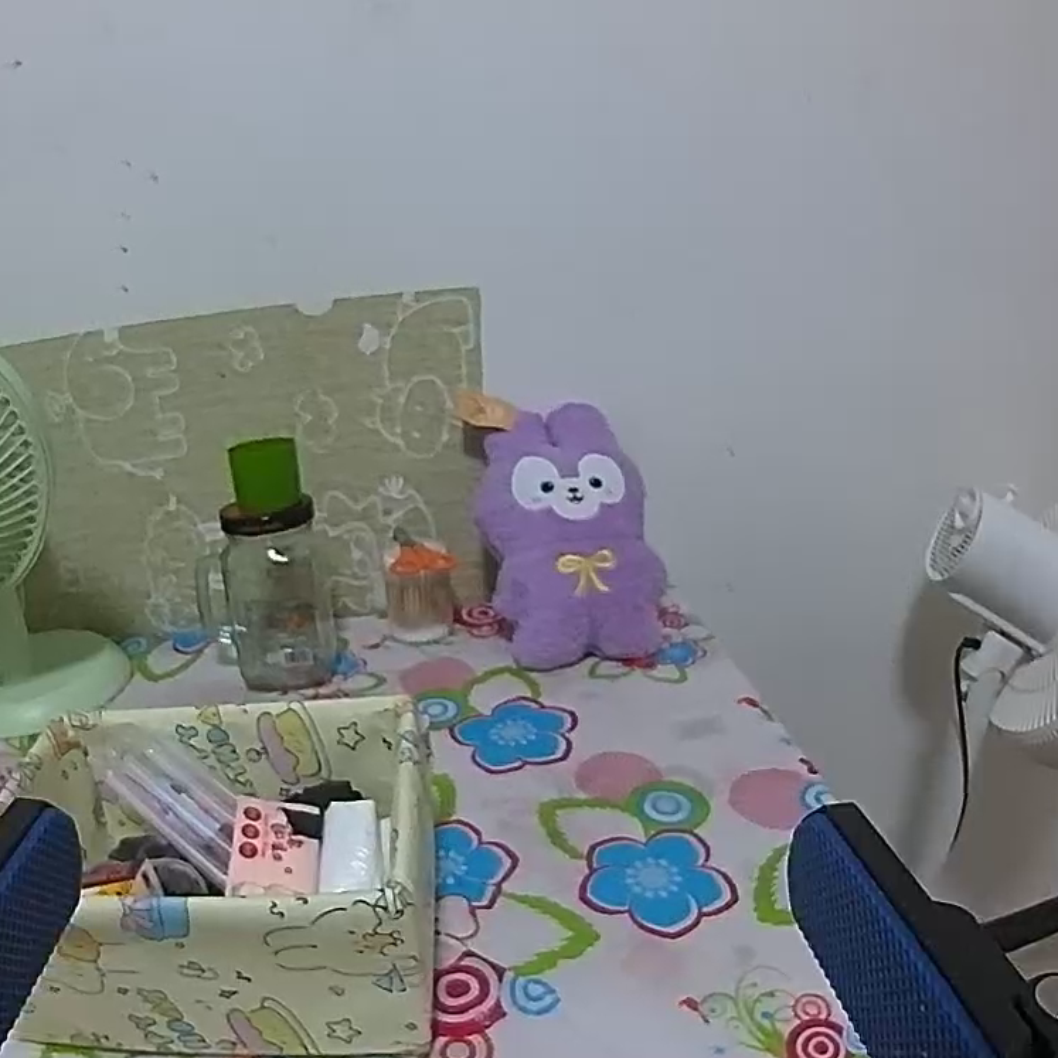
In an unaltered print of this photo, which half, right or left, should you tell a friend to check for the part of the pale green cartoon-print fabric bin near (191, 976)?

left

Does the pale green cartoon-print fabric bin near (191, 976) come before or after the image centre in a right-to-left scan?

after

